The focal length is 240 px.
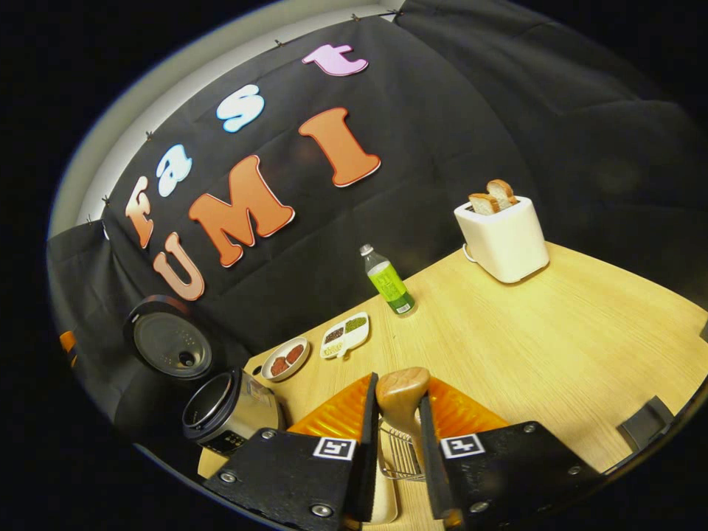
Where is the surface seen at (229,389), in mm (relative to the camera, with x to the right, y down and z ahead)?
(-250, 258, 347)

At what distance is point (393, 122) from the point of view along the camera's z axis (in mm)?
635

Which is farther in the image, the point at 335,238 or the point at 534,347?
the point at 335,238

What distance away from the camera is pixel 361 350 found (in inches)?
21.24

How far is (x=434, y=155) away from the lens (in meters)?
0.66

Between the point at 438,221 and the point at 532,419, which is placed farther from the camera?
the point at 438,221

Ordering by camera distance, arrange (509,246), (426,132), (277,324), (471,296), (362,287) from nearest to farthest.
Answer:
1. (509,246)
2. (471,296)
3. (426,132)
4. (362,287)
5. (277,324)

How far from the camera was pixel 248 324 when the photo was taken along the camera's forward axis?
3.094 ft

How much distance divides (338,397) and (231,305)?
38.08 inches

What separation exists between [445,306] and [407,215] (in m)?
0.38

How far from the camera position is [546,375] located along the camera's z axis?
19.0 centimetres

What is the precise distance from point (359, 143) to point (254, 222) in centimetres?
46.6

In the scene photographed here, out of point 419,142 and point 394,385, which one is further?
point 419,142

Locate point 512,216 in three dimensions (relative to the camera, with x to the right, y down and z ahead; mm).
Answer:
(268, -100, 331)

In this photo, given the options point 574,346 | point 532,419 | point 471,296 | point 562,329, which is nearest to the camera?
point 532,419

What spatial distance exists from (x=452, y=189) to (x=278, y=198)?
58.2 cm

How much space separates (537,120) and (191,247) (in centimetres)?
138.8

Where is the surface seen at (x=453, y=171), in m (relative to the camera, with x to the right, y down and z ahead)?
(0.317, -0.358, 0.673)

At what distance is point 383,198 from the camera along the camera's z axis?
725 mm

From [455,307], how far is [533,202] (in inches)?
24.39

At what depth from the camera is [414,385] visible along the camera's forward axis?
0.335 feet

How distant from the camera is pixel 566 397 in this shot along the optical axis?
142 mm

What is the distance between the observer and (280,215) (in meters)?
0.76
